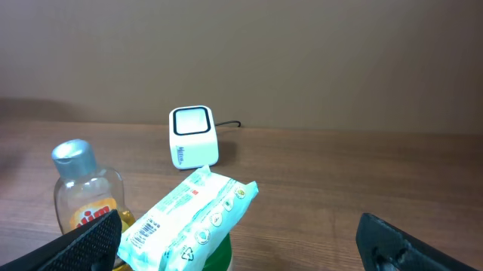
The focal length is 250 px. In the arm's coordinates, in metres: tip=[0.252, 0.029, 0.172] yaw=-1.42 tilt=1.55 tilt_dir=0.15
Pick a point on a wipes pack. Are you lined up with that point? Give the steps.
Wipes pack: at (198, 207)
Spot straight below the gripper: below the picture
Offset right in the picture ≈ -0.038 m
Offset up in the picture ≈ 0.094 m
Picture right, in the arm's axes = (cos(yaw), sin(yaw)) = (cos(-1.42), sin(-1.42)) = (0.150, -0.989)
Picture up, in the arm's axes = (-sin(yaw), cos(yaw)) = (0.989, 0.150)
Move = offset right * picture right + offset up * picture up = -0.038 * (0.150, -0.989) + 0.094 * (0.989, 0.150) = (0.087, 0.052) m
Target = tip + move = (0.252, 0.029) + (0.087, 0.052) = (0.339, 0.081) m
Length of the move = sqrt(0.087^2 + 0.052^2) = 0.101 m
Lined up (within 0.02 m)? 0.101 >= 0.02, so no
